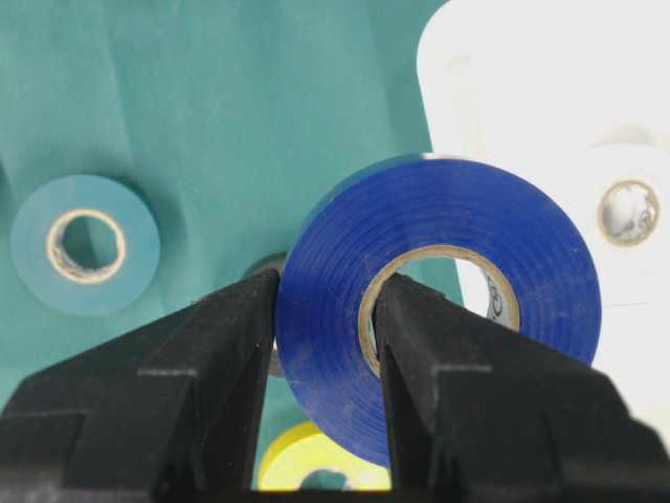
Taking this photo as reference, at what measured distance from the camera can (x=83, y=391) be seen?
9.1cm

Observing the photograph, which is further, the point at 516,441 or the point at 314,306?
the point at 314,306

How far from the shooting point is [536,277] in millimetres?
152

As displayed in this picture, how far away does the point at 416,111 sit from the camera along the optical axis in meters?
0.37

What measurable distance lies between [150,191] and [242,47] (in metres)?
0.09

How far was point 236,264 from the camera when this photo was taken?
1.256ft

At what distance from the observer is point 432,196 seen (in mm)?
149

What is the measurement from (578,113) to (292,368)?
0.30 meters

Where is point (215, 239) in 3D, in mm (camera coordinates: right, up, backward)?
(-42, 12, -382)

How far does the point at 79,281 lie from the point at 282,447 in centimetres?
13.9

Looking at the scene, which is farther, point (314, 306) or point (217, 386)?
point (314, 306)

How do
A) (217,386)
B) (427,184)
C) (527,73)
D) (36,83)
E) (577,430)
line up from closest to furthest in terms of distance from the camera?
(577,430), (217,386), (427,184), (36,83), (527,73)

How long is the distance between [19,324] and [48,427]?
31.3 cm

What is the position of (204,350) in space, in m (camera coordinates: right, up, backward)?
(-0.013, -0.013, -0.105)

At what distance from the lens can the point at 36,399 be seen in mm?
89

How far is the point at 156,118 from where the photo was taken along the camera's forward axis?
36.3 centimetres

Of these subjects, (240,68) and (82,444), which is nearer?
(82,444)

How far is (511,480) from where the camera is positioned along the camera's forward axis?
0.08 meters

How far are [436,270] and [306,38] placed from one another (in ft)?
0.47

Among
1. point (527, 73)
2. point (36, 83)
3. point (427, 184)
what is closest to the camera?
point (427, 184)

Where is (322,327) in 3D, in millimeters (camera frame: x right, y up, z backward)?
(7, -15, -156)

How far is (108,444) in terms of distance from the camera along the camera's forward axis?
3.34 inches
